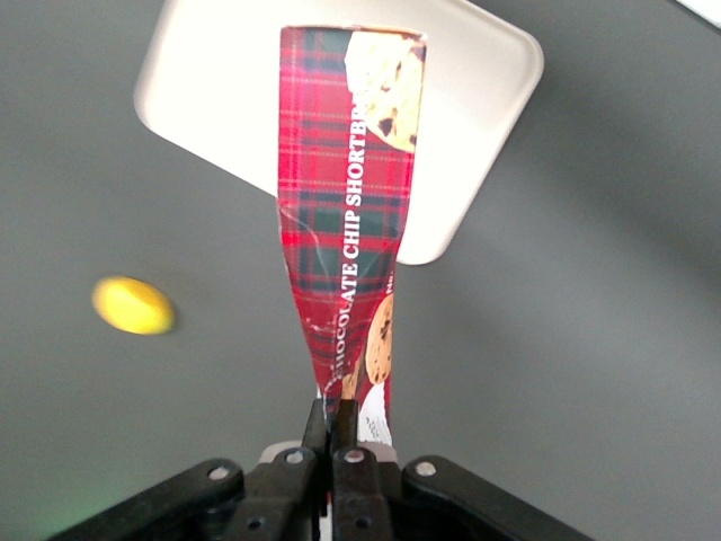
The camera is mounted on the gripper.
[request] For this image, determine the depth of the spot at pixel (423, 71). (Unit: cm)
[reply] 11.2 cm
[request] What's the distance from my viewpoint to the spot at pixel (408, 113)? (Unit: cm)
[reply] 11.3 cm
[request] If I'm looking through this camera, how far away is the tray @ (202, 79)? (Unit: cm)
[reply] 46.4 cm
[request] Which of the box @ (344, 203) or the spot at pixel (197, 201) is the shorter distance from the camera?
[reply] the box @ (344, 203)
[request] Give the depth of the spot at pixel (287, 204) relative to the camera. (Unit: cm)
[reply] 11.9 cm
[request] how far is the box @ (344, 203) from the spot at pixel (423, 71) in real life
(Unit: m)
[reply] 0.039 m
